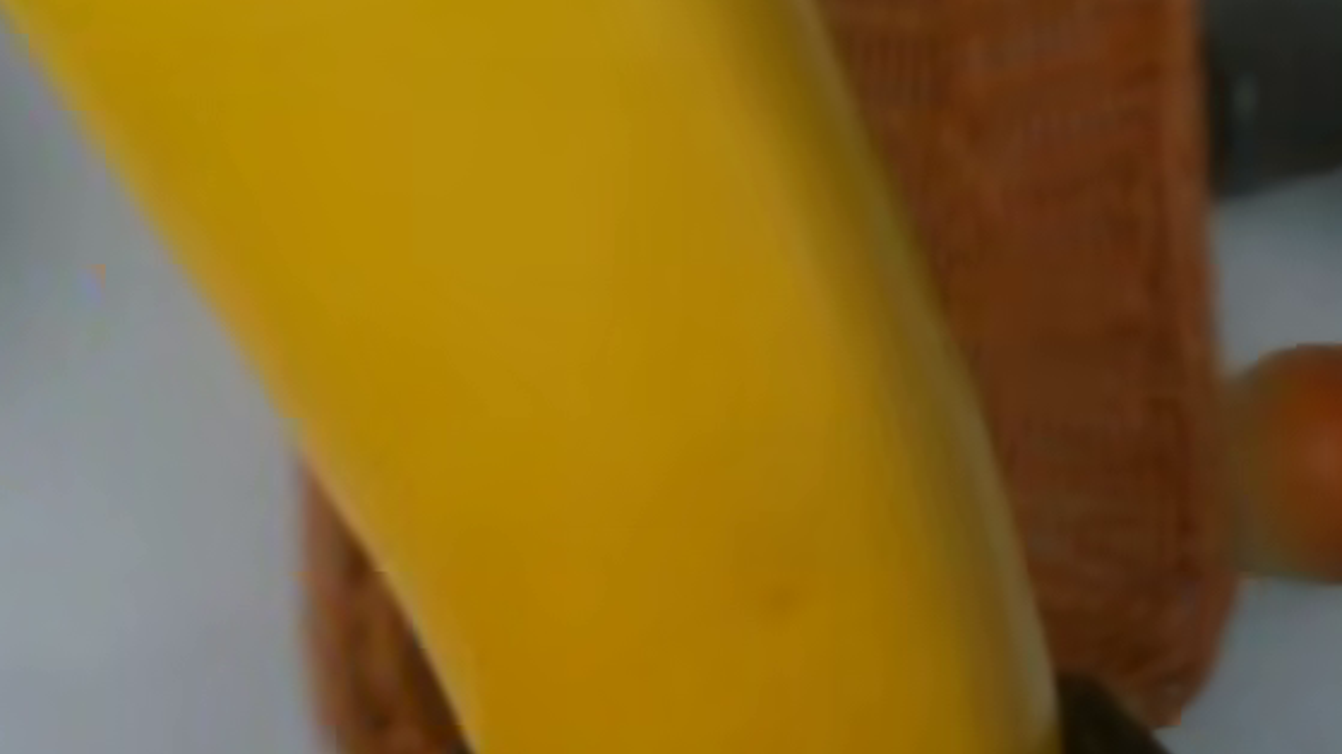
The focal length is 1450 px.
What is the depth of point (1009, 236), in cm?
32.5
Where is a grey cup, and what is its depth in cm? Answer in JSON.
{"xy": [1333, 30], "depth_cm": 33.9}
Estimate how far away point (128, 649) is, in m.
0.267
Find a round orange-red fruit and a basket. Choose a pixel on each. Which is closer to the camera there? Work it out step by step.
Round orange-red fruit: at (1333, 462), depth ~ 36.6 cm
Basket: at (1081, 236), depth ~ 31.2 cm
Compare the depths: 31.2 < 36.6
Answer: basket
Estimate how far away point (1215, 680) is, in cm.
40.5
